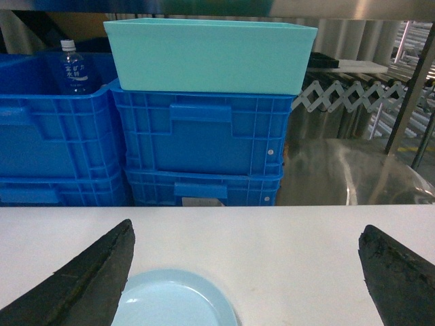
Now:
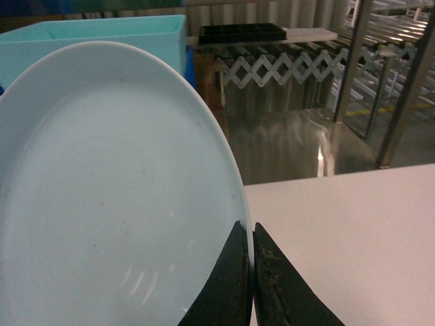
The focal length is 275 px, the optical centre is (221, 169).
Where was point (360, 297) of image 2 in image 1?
out of view
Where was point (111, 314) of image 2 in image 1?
out of view
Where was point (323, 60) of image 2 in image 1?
[375, 92]
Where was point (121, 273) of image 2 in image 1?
out of view
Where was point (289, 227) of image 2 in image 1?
hidden
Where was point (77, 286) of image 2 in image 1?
out of view
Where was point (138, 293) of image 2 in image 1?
out of view
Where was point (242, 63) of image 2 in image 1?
hidden
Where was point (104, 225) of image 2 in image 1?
out of view
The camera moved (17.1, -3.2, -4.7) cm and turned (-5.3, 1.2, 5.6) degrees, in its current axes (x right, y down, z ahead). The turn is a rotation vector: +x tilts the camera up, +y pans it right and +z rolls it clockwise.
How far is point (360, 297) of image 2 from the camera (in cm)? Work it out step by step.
In image 1: out of view, so can't triangulate
Depth ≈ 39.1 cm
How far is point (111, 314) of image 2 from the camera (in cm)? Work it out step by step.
In image 1: out of view, so can't triangulate
Depth ≈ 12.2 cm
